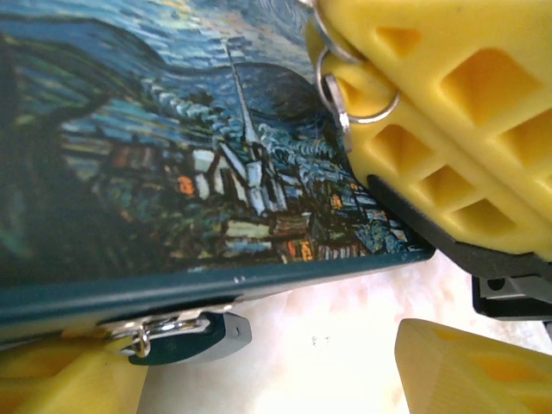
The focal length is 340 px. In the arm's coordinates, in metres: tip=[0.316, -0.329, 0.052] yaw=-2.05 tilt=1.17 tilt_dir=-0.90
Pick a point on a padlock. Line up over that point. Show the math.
Padlock: at (194, 338)
Where the gripper would land: (194, 349)
Gap right in the picture ~ -0.024 m
Gap up in the picture ~ -0.004 m
Picture right, in the arm's axes = (cos(yaw), sin(yaw)) = (cos(-2.05), sin(-2.05)) = (-0.461, -0.887)
Picture up, in the arm's axes = (-sin(yaw), cos(yaw)) = (0.887, -0.461)
Move = gap right * picture right + gap up * picture up = -0.024 * (-0.461, -0.887) + (-0.004) * (0.887, -0.461) = (0.008, 0.023) m
Target = tip + move = (0.316, -0.329) + (0.008, 0.023) = (0.324, -0.306) m
Length of the move = sqrt(0.008**2 + 0.023**2) = 0.024 m
Already lined up (within 0.02 m)? 0.024 >= 0.02, so no
